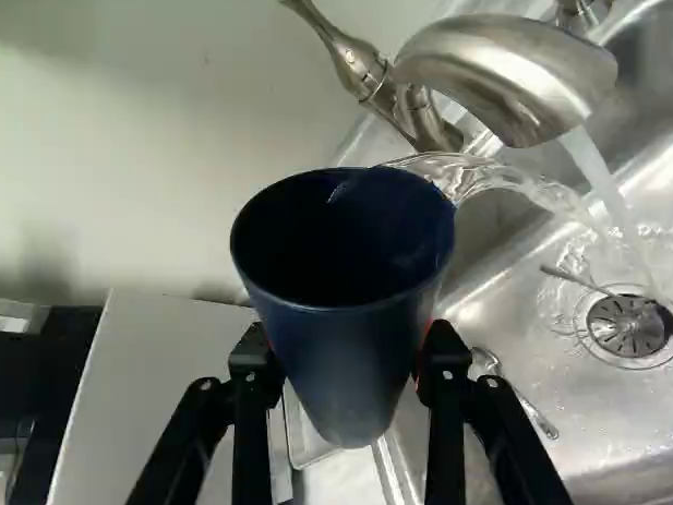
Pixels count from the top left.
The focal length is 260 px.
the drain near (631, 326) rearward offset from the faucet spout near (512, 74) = 20.3 cm.
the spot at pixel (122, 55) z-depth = 30.5 cm.
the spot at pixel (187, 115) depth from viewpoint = 36.1 cm.
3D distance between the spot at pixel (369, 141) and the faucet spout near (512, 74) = 31.7 cm.
